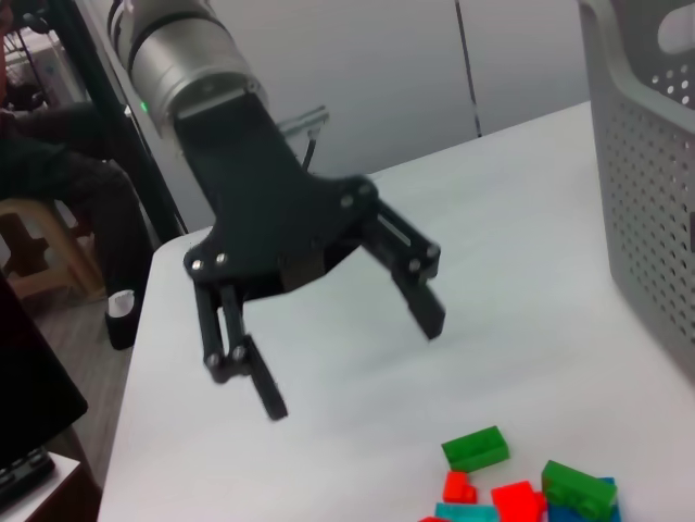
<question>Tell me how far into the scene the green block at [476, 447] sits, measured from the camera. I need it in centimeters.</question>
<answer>34.2 centimeters, roughly.</answer>
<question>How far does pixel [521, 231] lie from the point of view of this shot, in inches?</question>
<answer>Depth: 20.1 inches.</answer>
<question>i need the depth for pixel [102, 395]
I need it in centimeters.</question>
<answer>It's 171.0 centimeters away.</answer>
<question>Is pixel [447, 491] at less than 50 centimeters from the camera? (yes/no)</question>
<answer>yes</answer>
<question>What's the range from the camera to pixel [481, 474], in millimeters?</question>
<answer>Roughly 339 millimeters.</answer>
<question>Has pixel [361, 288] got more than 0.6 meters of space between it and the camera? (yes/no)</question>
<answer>no</answer>
